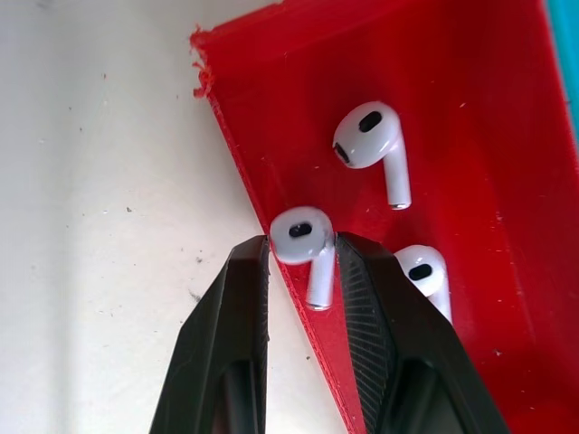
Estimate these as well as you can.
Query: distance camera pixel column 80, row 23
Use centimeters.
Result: Looks like 11.1 cm.
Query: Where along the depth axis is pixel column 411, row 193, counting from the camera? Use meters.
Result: It's 0.122 m away.
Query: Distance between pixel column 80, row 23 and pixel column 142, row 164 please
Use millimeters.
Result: Around 46 mm.
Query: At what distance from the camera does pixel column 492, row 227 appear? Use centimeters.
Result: Looks like 12.7 cm.
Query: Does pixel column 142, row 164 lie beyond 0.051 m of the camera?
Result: yes
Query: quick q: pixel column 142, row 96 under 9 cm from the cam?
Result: no
